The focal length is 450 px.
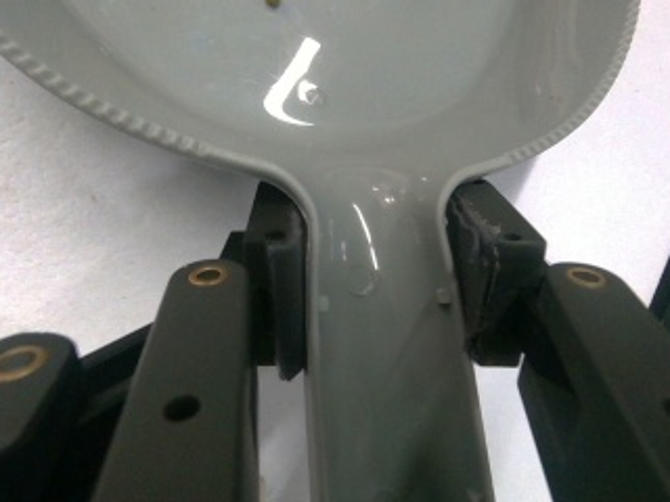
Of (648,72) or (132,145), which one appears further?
(648,72)

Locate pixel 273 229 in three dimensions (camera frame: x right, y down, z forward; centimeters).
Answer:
(-1.1, -0.4, 8.3)

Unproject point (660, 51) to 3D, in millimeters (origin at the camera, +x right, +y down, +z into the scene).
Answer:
(124, -76, 169)

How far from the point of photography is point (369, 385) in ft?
0.268

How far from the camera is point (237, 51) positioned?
0.113 meters

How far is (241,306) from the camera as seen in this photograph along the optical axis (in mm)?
70

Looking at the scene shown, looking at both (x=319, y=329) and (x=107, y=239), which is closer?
(x=319, y=329)

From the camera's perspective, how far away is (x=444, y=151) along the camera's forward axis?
113 mm

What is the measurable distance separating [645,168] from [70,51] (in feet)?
0.584

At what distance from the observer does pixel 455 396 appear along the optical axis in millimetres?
80

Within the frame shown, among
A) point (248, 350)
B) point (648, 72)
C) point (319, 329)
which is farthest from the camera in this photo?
point (648, 72)

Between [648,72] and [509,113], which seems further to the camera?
[648,72]

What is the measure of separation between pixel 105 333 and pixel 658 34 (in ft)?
0.701

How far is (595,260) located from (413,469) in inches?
4.20

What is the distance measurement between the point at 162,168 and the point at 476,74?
0.308 feet

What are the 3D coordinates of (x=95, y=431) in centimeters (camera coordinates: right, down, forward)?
(-3.3, 2.5, 6.3)

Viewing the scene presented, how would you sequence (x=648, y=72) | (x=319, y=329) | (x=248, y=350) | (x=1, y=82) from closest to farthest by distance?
(x=248, y=350), (x=319, y=329), (x=1, y=82), (x=648, y=72)

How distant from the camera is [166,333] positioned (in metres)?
0.064

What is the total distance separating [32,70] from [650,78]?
0.193 meters

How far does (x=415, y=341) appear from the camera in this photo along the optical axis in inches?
3.31

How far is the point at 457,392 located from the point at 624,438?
0.031 m

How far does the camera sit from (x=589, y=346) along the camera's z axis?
0.062 metres

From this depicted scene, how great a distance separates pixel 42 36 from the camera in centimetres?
8.6
